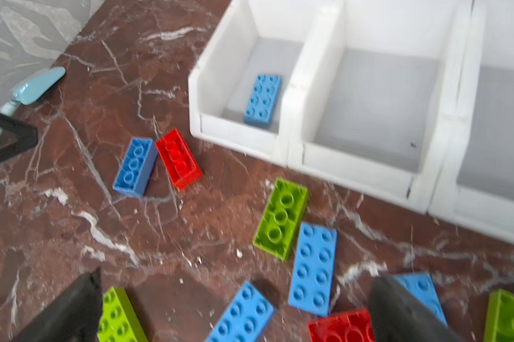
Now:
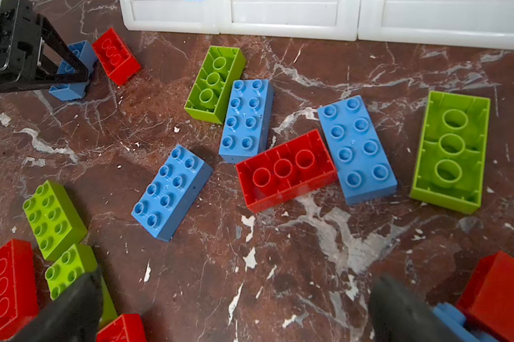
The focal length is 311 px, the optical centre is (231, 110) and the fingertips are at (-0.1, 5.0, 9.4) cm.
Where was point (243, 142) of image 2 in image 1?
[314, 298]
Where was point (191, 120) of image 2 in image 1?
[253, 246]
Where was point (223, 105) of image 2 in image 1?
[291, 247]
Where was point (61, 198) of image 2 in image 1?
[126, 309]
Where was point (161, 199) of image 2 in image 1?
out of view
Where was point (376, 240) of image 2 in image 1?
out of view
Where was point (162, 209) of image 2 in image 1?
out of view
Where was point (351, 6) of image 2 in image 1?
[426, 187]
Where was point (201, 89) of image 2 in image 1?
[269, 225]
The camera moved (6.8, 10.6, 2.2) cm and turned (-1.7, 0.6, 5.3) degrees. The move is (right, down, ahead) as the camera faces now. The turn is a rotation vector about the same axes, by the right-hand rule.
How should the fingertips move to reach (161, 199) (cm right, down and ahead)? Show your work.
In image 1: out of view, so can't triangulate
Depth by eye ≈ 23.7 cm
Right of the camera ≈ -5.3 cm
Down from the camera ≈ 6.3 cm
Offset = (right, down, depth) - fingertips = (-5.3, 6.3, 23.7) - (-0.1, 5.0, 9.4) = (-5.2, 1.3, 14.3) cm
Would the fingertips close on that exact spot? no
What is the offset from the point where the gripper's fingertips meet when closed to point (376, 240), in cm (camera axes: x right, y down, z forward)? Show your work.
In image 1: out of view, so can't triangulate
Depth by eye ≈ 19.5 cm
Right of the camera ≈ 9.1 cm
Down from the camera ≈ 7.6 cm
Offset = (right, down, depth) - fingertips = (9.1, 7.6, 19.5) - (-0.1, 5.0, 9.4) = (9.2, 2.6, 10.1) cm
Would the fingertips close on that exact spot? no
